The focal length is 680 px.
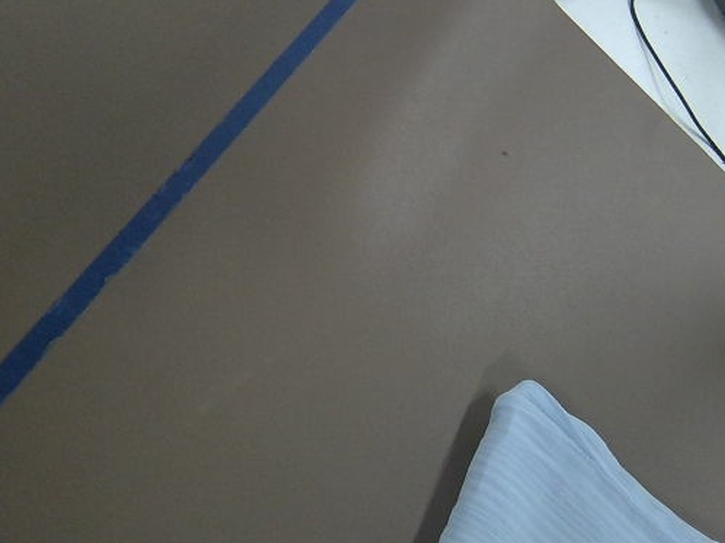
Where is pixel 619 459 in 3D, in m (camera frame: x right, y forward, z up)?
(0.140, 0.364, -0.102)

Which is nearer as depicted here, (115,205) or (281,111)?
(115,205)

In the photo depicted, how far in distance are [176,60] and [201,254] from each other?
0.297 ft

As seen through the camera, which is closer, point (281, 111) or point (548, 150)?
point (281, 111)

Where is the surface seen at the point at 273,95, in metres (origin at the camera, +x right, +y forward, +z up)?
(-0.042, 0.324, 0.085)

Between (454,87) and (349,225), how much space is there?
0.352 ft

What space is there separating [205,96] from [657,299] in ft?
0.927

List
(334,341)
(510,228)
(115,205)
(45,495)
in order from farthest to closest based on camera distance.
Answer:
(510,228) > (334,341) > (115,205) > (45,495)

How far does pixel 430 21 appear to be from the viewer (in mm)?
373

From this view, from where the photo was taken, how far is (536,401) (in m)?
0.347

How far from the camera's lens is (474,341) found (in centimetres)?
34.2

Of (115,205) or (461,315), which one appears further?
(461,315)

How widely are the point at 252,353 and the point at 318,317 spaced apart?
0.035 meters

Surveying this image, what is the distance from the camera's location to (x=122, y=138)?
0.954ft

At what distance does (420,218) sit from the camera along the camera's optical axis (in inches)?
13.53

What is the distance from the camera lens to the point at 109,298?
0.904 feet

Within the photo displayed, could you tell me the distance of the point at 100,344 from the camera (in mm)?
271

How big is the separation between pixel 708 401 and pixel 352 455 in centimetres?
23.4

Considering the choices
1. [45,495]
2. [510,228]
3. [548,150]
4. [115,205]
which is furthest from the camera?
[548,150]

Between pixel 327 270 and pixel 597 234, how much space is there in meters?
0.174

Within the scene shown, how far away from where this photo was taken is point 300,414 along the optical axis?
0.297 m

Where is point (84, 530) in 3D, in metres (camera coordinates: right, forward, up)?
(-0.102, 0.256, -0.095)

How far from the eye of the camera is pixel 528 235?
1.215ft
